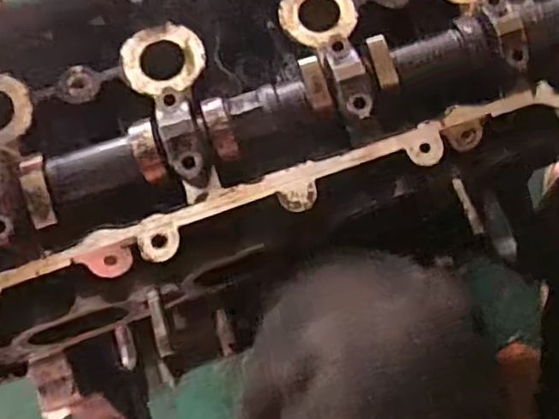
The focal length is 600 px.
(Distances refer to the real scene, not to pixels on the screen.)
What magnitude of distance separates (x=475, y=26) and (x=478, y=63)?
2.0cm

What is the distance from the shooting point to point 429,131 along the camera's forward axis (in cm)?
30.8

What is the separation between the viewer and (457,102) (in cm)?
30.7

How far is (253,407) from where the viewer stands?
31.0 centimetres

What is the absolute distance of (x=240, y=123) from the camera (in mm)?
305

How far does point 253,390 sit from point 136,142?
132 mm

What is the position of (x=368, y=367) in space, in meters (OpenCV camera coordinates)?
(0.045, 0.075, 0.293)

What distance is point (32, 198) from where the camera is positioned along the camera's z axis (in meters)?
0.30

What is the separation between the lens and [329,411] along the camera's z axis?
285mm

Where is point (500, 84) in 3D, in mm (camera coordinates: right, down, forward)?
(120, -68, 304)

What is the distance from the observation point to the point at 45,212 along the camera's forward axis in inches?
11.93

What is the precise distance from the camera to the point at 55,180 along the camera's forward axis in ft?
1.02

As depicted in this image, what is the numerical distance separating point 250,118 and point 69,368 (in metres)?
0.24

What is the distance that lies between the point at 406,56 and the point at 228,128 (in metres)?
0.10

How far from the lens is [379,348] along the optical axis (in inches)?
11.66

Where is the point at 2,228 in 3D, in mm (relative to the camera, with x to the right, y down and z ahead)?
(-121, 7, 300)

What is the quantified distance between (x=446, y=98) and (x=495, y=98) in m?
0.03
